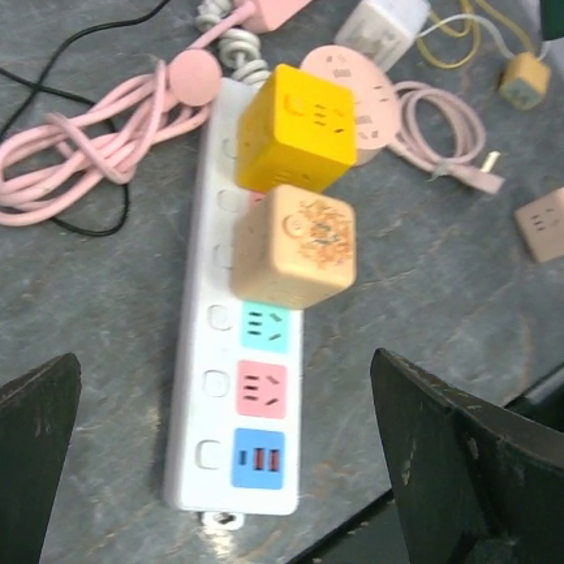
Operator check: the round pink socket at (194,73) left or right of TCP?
That's left.
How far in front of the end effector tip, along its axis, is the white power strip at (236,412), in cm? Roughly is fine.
Still 6 cm.
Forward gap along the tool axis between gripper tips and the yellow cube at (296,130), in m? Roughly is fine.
I'd say 0.20 m.
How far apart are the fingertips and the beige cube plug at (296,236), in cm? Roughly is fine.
I'd put it at 15 cm.
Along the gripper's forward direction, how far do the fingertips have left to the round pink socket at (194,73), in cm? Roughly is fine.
Roughly 26 cm.
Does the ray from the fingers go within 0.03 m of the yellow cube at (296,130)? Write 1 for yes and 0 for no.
0
